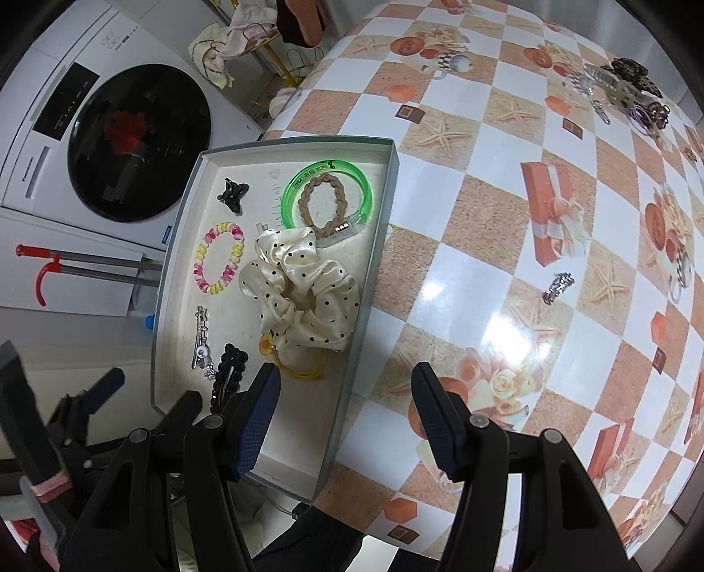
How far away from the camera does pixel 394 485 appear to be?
189mm

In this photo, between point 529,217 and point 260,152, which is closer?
point 529,217

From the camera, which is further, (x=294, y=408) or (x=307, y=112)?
(x=307, y=112)

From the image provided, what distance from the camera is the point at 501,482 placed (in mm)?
49

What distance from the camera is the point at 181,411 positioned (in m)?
0.14

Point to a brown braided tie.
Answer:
(324, 200)

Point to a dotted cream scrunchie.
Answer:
(304,286)

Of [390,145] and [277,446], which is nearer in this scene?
[390,145]

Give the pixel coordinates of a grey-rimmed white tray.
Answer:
(384, 229)

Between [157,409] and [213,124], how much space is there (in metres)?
0.90

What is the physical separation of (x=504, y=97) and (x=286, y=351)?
13.07 inches

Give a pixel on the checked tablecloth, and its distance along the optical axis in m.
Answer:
(484, 211), 0.188 m

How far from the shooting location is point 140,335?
2.265 ft

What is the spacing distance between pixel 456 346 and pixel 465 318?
22mm

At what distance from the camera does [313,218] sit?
22.2 cm

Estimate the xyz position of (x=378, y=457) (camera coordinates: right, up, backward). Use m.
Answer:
(0.028, -0.130, -0.196)

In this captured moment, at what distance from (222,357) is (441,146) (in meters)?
0.28

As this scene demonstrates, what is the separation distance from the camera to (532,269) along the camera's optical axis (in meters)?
0.17

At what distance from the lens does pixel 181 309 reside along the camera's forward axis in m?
0.27

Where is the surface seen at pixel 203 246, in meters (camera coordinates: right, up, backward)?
(-0.149, 0.057, -0.255)

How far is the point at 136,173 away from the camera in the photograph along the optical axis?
55.0 cm
